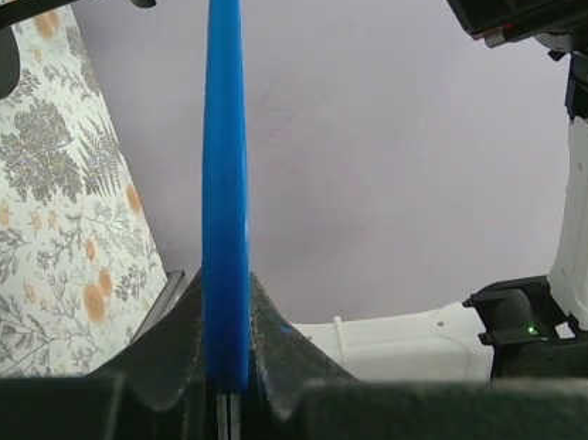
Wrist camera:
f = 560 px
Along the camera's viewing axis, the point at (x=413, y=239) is 82.1 cm out.
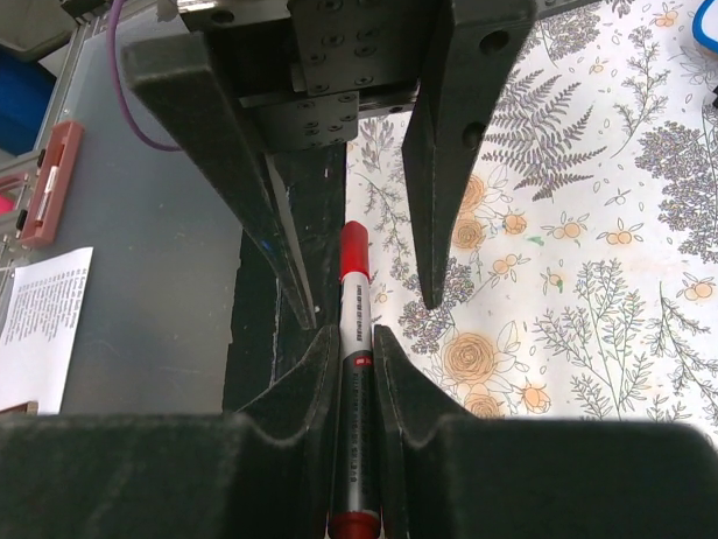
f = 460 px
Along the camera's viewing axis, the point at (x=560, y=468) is 3.2 cm out.
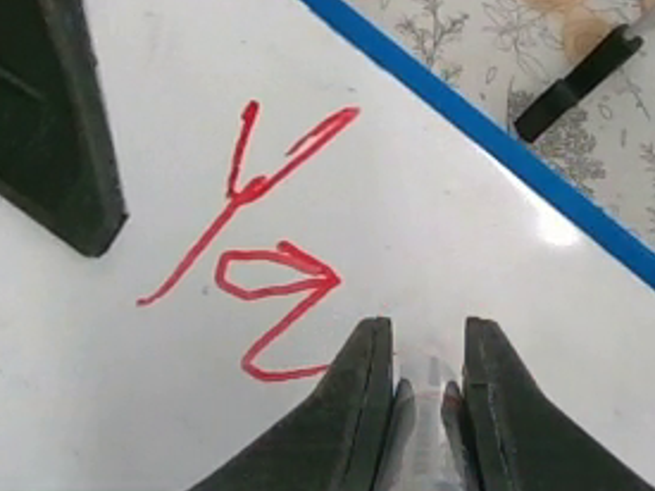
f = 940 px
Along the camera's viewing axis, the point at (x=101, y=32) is 21.9 cm out.
